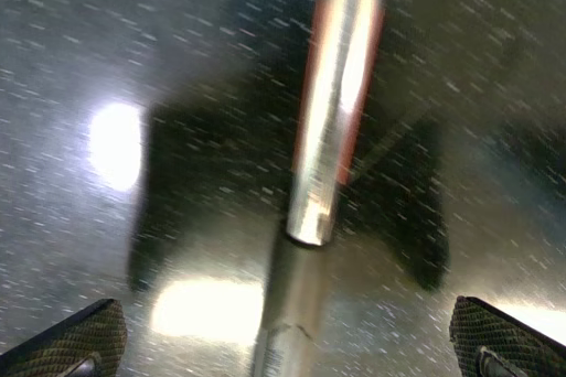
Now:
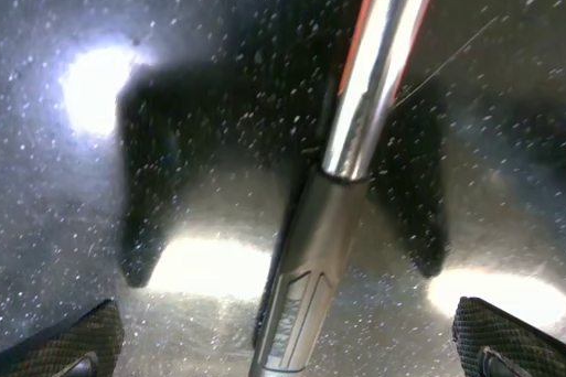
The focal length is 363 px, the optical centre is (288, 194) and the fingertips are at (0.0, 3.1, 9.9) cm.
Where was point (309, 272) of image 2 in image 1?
[288, 327]
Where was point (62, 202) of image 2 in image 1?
[70, 268]
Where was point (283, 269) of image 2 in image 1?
[266, 323]
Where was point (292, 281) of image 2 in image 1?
[274, 335]
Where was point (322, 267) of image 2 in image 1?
[299, 320]
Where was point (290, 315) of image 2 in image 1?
[276, 366]
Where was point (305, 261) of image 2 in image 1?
[283, 315]
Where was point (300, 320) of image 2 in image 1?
[286, 370]
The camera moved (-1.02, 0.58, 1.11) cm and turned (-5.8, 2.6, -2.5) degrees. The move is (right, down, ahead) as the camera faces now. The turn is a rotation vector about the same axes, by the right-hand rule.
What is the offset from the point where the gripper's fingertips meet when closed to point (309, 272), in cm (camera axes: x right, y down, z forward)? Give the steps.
In image 1: (288, 327)
Lens distortion: small
With the camera's turn undone = (288, 327) rotated by (5.8, -2.6, 2.5) degrees = (267, 286)
Parallax in x = 267 - 309 = -42 px
Pixels from centre = 267 - 288 = -21 px
Depth = (focal length * move right - pixels from centre * move ahead) / parallax = (363 * (-1.02) - (-21) * 1.11) / (-42) = (-370.26 - (-23.31)) / (-42) = -346.95 / (-42) = 8.3 cm
Right of the camera = (x - centre x) * depth / focal length = (309 - 288) * 8.3 / 363 = 0.5 cm
Down from the camera = (y - centre y) * depth / focal length = (272 - 194) * 8.3 / 363 = 1.8 cm
From the fingertips = (right, down, depth) - fingertips = (0.5, 1.8, 8.3) - (0.0, 3.1, 9.9) = (0.5, -1.3, -1.6) cm
Between the fingers? no
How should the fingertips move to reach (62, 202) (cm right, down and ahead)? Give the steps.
In image 1: (70, 268)
Lens distortion: small
With the camera's turn undone = (70, 268) rotated by (5.8, -2.6, 2.5) degrees = (48, 222)
Parallax in y = 222 - 202 = 20 px
Pixels from centre = 222 - 194 = 28 px
Depth = (focal length * move down - pixels from centre * move ahead) / parallax = (363 * 0.58 - 28 * 1.11) / 20 = (210.54 - 31.08) / 20 = 179.46 / 20 = 9.0 cm
Right of the camera = (x - centre x) * depth / focal length = (62 - 288) * 9.0 / 363 = -5.6 cm
Down from the camera = (y - centre y) * depth / focal length = (202 - 194) * 9.0 / 363 = 0.2 cm
From the fingertips = (right, down, depth) - fingertips = (-5.6, 0.2, 9.0) - (0.0, 3.1, 9.9) = (-5.6, -2.9, -0.9) cm
Between the fingers? no
